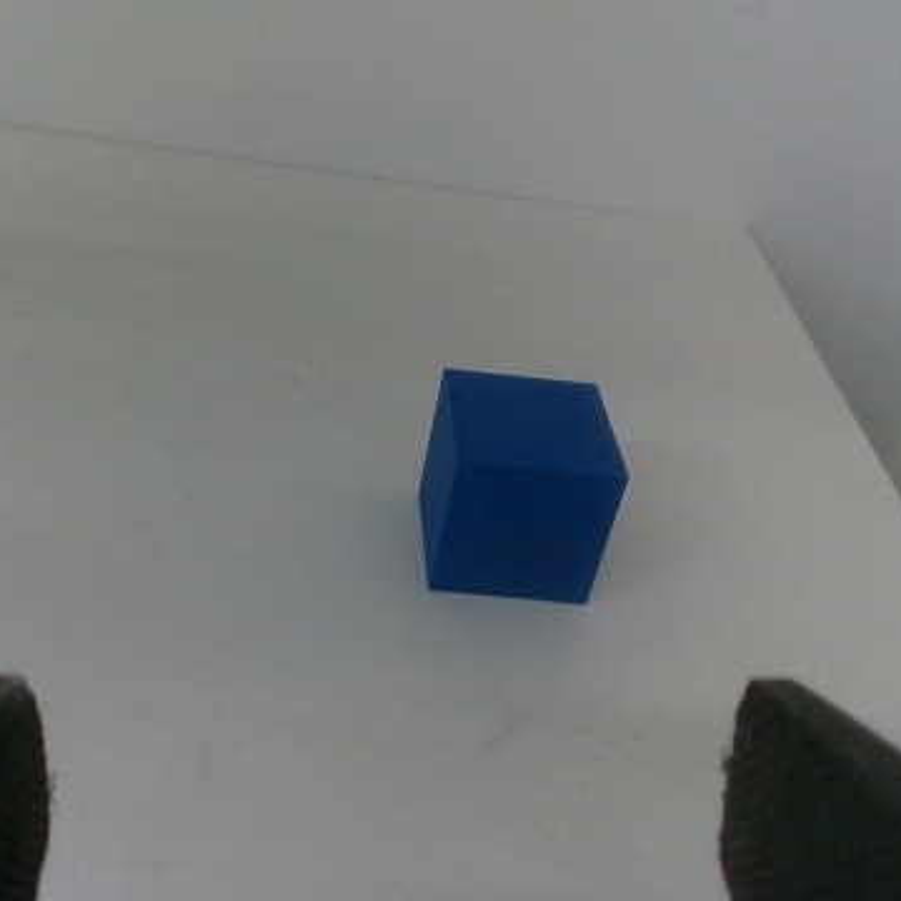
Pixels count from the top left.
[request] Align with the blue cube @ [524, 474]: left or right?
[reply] Right, that's it.
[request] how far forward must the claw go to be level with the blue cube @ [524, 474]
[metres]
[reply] Roughly 0.206 m ahead of the tips.
